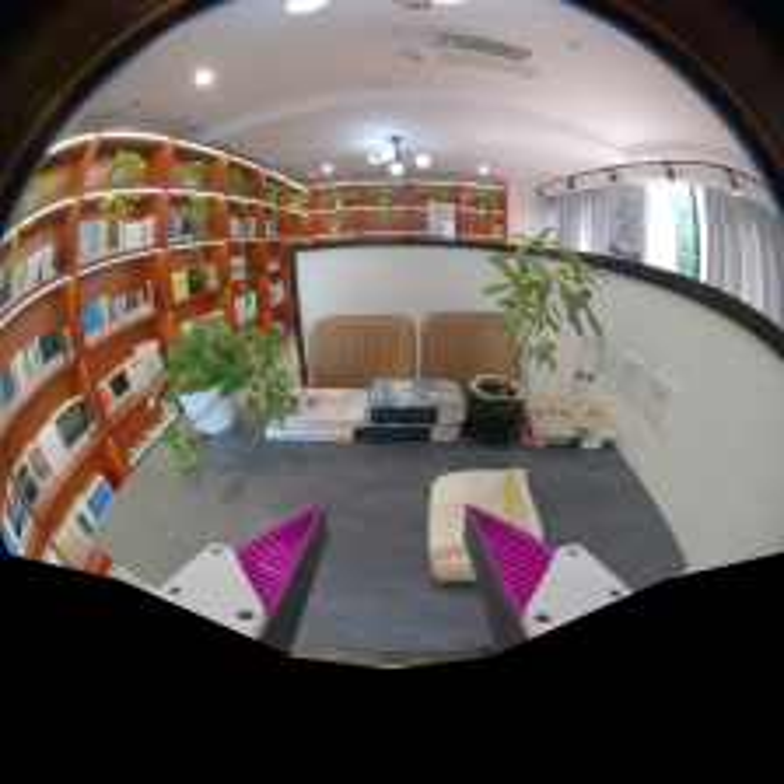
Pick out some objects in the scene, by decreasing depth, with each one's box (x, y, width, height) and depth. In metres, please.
book: [172, 270, 17, 31]; 1.761 m
brown chair: [420, 312, 102, 80]; 1.181 m
brown chair: [308, 315, 108, 73]; 1.160 m
book: [284, 388, 84, 42]; 0.707 m
book: [266, 420, 88, 21]; 0.673 m
book: [368, 378, 98, 46]; 0.663 m
book: [364, 424, 98, 17]; 0.659 m
book: [522, 396, 98, 52]; 0.634 m
white potted plant: [147, 315, 147, 154]; 0.589 m
white wall socket: [616, 350, 32, 52]; 0.544 m
folded beige towel: [427, 469, 115, 112]; 0.454 m

